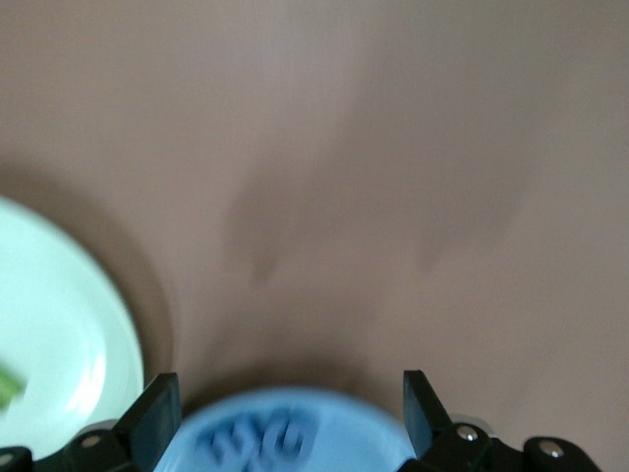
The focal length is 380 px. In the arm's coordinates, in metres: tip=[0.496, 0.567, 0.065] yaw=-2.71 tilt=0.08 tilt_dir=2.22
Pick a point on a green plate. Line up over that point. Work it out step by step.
Green plate: pixel (71, 356)
Spot straight below the gripper: (295, 314)
Gap right in the picture ~ -0.134 m
Gap up in the picture ~ -0.022 m
Picture right, in the arm's axes = (cos(yaw), sin(yaw)) = (cos(-2.71), sin(-2.71)) = (-0.908, -0.418)
Picture up, in the arm's axes = (-sin(yaw), cos(yaw)) = (0.418, -0.908)
Move = gap right * picture right + gap up * picture up = -0.134 * (-0.908, -0.418) + (-0.022) * (0.418, -0.908) = (0.112, 0.076) m
New position = tip + move = (0.496, 0.567) + (0.112, 0.076) = (0.608, 0.643) m
Length of the move = sqrt(0.112**2 + 0.076**2) = 0.135 m
Lined up already (within 0.02 m)? 0.135 >= 0.02, so no
